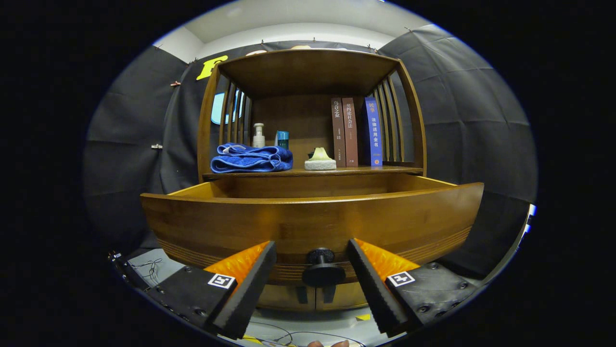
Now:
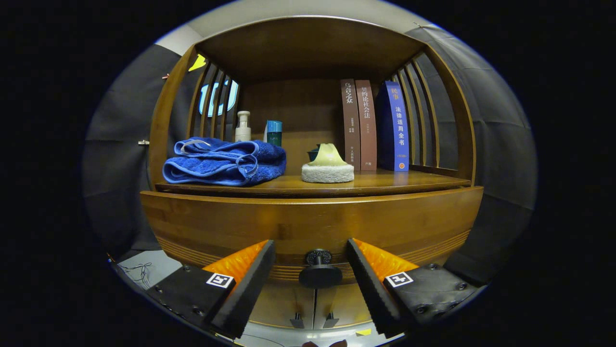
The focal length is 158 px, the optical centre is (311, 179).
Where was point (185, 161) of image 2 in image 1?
[229, 158]
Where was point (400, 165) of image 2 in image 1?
[375, 161]
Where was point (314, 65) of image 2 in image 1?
[310, 85]
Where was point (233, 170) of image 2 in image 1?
[265, 163]
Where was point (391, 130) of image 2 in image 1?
[368, 136]
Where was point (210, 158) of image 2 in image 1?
[248, 156]
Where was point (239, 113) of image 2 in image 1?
[256, 125]
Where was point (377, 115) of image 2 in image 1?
[358, 125]
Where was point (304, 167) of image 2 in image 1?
[306, 162]
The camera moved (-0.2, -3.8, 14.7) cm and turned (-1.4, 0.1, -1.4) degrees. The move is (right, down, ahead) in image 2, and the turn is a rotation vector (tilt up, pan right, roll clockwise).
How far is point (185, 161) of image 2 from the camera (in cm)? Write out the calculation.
In image 1: (229, 158)
Lens distortion: too large to triangulate
Estimated depth ~ 17.4 cm
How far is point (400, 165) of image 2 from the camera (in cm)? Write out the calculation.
In image 1: (375, 161)
Lens distortion: too large to triangulate
Estimated depth ~ 33.1 cm
